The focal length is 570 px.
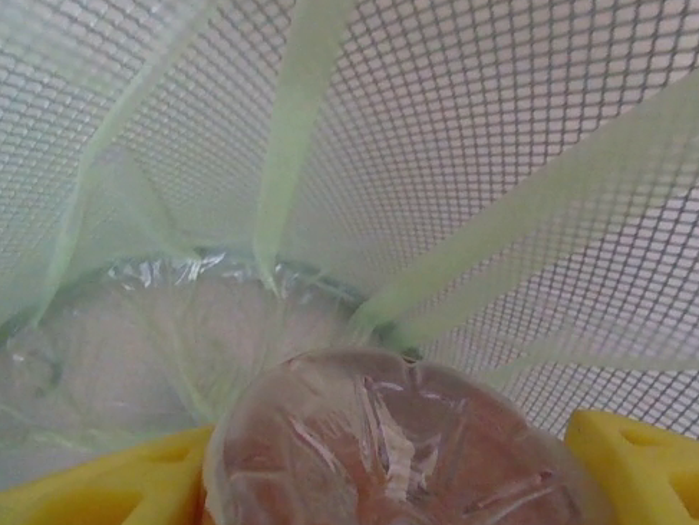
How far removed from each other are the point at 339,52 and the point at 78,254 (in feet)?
0.43

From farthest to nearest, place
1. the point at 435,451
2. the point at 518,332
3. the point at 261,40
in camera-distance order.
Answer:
the point at 518,332 → the point at 261,40 → the point at 435,451

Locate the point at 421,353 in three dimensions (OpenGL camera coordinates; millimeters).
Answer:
(31, -39, -240)

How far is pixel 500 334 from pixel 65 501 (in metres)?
0.14

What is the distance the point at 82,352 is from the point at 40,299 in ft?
0.10

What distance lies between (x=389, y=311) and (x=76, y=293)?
4.91 inches

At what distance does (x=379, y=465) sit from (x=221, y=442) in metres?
0.02

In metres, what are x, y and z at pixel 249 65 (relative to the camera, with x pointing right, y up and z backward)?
(-0.020, 0.040, -0.113)

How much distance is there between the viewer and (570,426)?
8.5cm

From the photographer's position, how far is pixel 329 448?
7.4 centimetres

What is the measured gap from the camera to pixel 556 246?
13.9cm

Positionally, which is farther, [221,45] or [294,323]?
[294,323]

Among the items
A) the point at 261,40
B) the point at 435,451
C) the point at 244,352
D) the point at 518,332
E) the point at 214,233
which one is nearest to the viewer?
the point at 435,451

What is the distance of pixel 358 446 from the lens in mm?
75

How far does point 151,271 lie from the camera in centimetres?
24.0

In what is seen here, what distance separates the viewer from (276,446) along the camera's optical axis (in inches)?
2.91

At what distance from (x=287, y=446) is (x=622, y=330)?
103 millimetres

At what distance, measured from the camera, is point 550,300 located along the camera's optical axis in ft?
0.52

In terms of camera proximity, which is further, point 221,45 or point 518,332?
point 518,332

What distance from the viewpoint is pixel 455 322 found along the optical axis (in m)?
0.20

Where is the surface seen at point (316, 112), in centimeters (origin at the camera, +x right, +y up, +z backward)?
(-0.7, 3.4, -12.9)

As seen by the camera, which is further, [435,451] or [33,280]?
[33,280]

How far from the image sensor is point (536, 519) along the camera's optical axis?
2.66 inches
